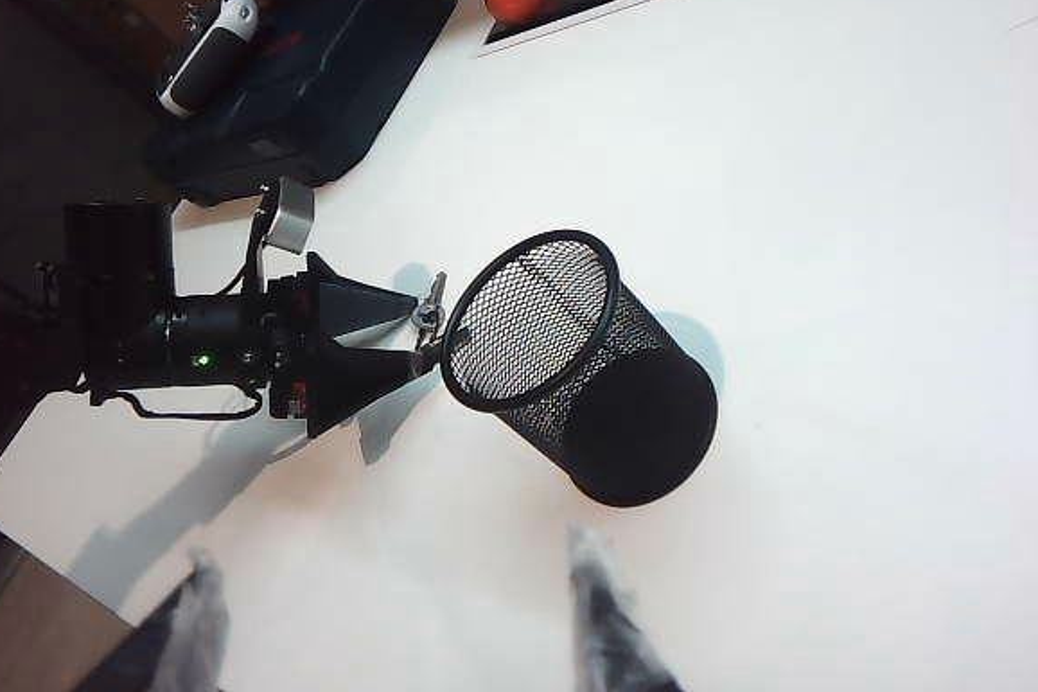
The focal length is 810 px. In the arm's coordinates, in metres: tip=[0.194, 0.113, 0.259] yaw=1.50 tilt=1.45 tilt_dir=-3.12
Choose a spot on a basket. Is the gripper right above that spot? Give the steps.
Basket: at (580, 367)
Spot straight below the gripper: below the image
Gap right in the image ≈ -0.049 m
Gap up in the image ≈ 0.164 m
Image right, in the arm's axes = (cos(yaw), sin(yaw)) = (cos(1.50), sin(1.50)) = (0.071, 0.997)
Image up, in the arm's axes = (-sin(yaw), cos(yaw)) = (-0.997, 0.071)
Move = gap right · image right + gap up · image up = -0.049 · (0.071, 0.997) + 0.164 · (-0.997, 0.071) = (-0.167, -0.037) m
Goal = tip + move = (0.194, 0.113) + (-0.167, -0.037) = (0.027, 0.076) m
Length of the move = √((-0.167)² + (-0.037)²) = 0.171 m
Lined up (within 0.02 m)? 0.171 ≥ 0.02, so no
